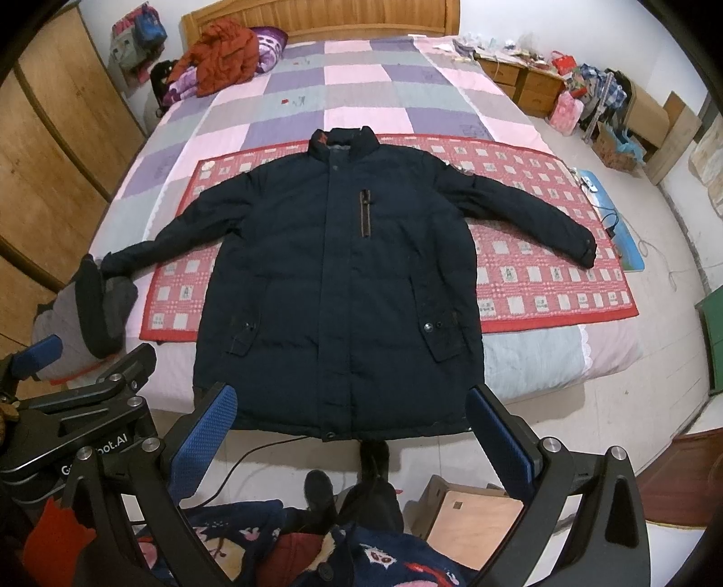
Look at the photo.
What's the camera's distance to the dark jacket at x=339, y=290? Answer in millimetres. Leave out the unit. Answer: 520
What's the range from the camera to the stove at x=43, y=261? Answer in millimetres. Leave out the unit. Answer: Stove not visible
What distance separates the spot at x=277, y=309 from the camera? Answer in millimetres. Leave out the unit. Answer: 526
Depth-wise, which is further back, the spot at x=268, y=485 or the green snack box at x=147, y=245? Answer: Not in this picture
